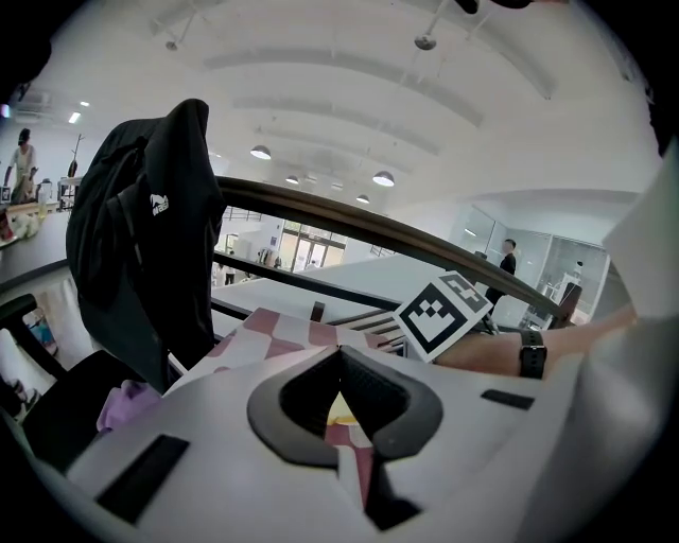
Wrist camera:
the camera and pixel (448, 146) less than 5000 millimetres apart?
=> Yes.
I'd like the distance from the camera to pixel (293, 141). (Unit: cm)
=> Somewhere near 397.0 centimetres.
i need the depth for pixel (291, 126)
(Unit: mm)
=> Roughly 3374 millimetres.
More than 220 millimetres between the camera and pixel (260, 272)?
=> Yes.
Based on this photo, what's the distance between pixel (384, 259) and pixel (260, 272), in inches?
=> ~61.7 inches
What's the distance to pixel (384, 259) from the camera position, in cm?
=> I'd estimate 180.3 centimetres.
